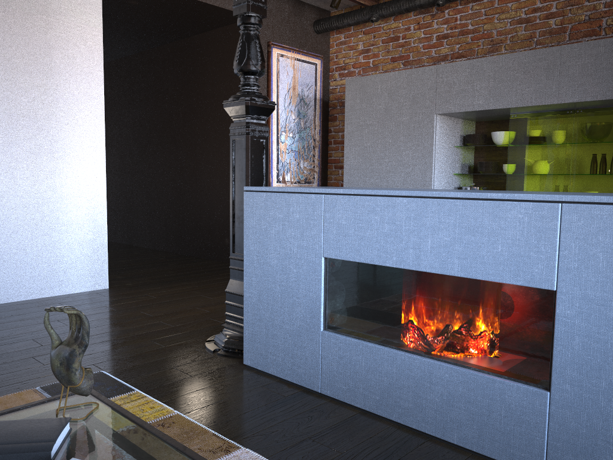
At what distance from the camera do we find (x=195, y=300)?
3.84m

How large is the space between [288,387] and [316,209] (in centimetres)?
77

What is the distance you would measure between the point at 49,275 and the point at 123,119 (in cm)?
355

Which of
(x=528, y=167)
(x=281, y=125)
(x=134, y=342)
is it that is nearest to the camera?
(x=134, y=342)

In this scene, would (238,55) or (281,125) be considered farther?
(281,125)

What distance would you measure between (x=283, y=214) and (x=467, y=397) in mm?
1012

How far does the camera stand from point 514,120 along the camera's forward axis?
13.7 feet

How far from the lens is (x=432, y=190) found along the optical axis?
2055mm

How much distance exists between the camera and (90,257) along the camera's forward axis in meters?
4.09

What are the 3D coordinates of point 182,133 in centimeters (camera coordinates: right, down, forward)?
(-140, -112, 600)

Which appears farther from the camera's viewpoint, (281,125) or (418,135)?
(281,125)

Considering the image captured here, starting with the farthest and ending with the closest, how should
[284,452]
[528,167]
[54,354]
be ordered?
[528,167], [284,452], [54,354]

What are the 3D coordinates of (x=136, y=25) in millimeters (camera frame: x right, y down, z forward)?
(-1723, -2110, 5390)

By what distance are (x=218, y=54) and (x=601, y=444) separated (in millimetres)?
4999

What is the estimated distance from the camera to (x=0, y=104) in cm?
356

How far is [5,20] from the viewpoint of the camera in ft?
11.6

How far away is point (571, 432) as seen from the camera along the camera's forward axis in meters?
1.49

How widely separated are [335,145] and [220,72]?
1.46 metres

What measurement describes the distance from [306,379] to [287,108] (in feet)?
12.2

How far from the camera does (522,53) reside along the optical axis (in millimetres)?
3766

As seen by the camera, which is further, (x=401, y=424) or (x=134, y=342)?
(x=134, y=342)

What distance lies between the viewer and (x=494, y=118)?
4.53 metres

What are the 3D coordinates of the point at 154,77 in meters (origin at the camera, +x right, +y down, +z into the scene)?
(-1.82, -1.86, 6.34)
